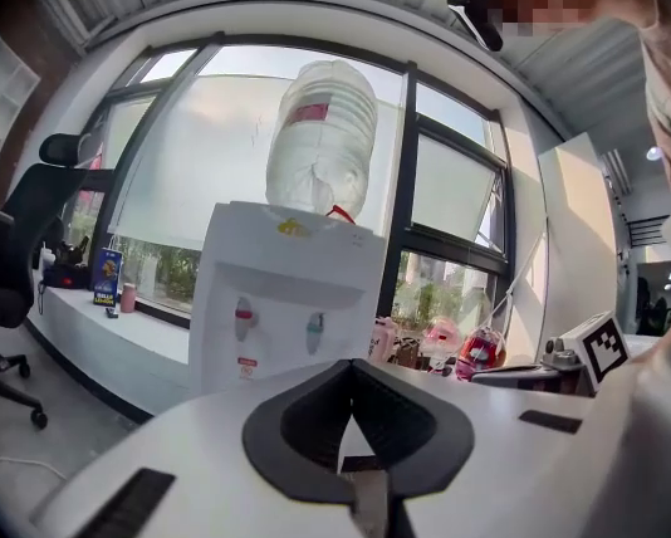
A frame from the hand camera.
In this image, is the spot at pixel (x=396, y=98) over 200cm away from the camera? Reply YES or NO.
NO

Which sits closer to the camera, the spot at pixel (x=272, y=108) or the spot at pixel (x=478, y=169), in this frame?
The spot at pixel (x=272, y=108)

Give me the depth of the spot at pixel (x=219, y=270).
27.4cm

i need the depth for the spot at pixel (x=210, y=254)
27.3cm

Quick one: depth of the spot at pixel (x=499, y=236)?
108.6cm

From where this photo was taken, how far away is the spot at pixel (x=489, y=179)?
112.7cm

